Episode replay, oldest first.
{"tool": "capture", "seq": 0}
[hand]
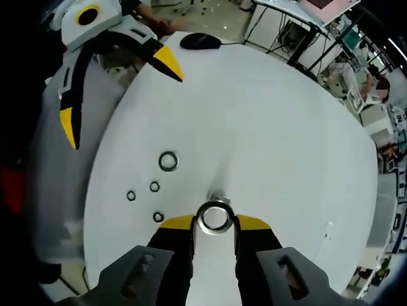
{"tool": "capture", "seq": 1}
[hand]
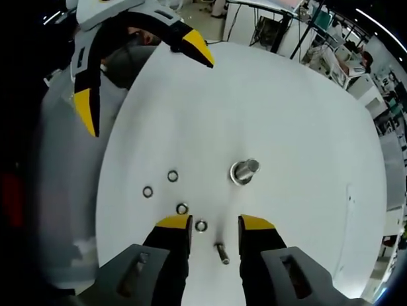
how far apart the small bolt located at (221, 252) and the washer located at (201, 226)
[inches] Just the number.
2.0

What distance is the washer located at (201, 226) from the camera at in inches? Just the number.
7.5

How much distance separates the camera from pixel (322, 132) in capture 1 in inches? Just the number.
10.1

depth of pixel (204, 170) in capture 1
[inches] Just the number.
8.6

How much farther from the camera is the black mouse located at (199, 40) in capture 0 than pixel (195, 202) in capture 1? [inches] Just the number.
3.2

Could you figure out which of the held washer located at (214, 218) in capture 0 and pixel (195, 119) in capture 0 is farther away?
pixel (195, 119) in capture 0

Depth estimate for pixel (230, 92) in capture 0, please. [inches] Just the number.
10.8

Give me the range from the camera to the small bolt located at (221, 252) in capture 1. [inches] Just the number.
6.1

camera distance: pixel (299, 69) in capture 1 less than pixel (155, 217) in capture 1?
nope

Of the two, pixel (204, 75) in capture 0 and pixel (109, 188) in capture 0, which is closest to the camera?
pixel (109, 188) in capture 0

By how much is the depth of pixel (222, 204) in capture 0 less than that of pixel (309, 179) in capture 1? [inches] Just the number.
3.6

